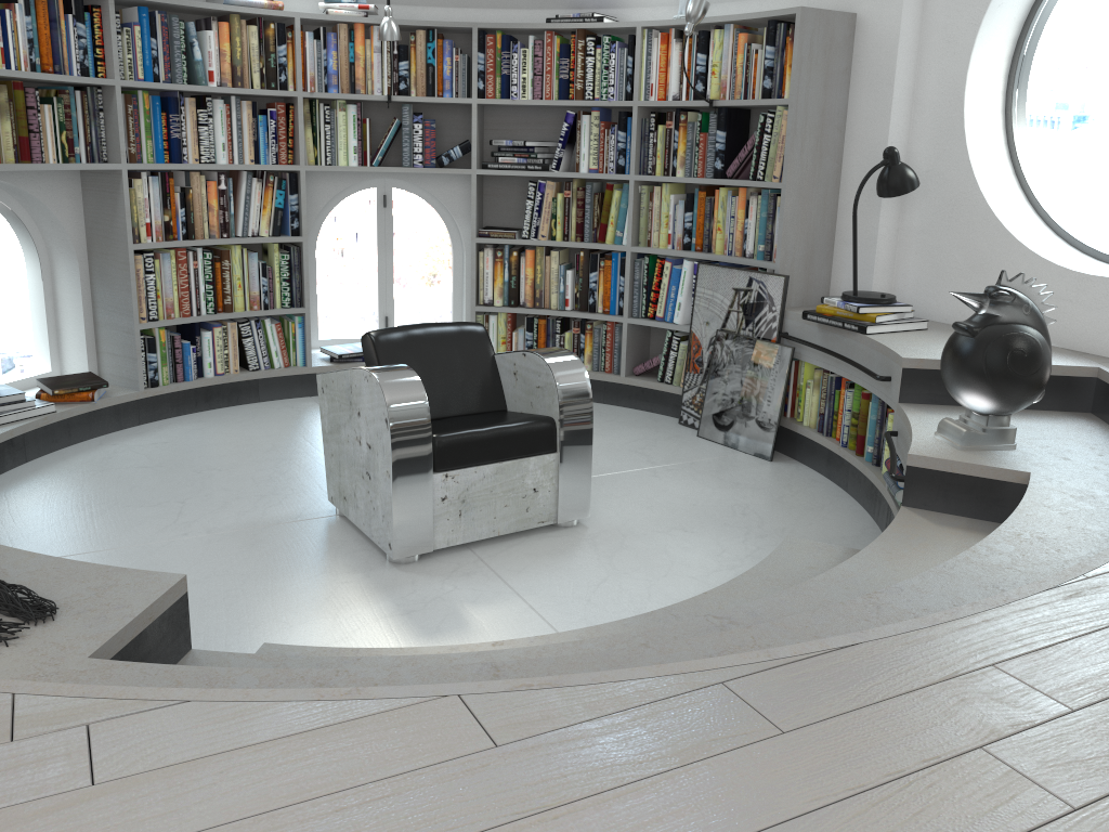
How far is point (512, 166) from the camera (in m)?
5.48
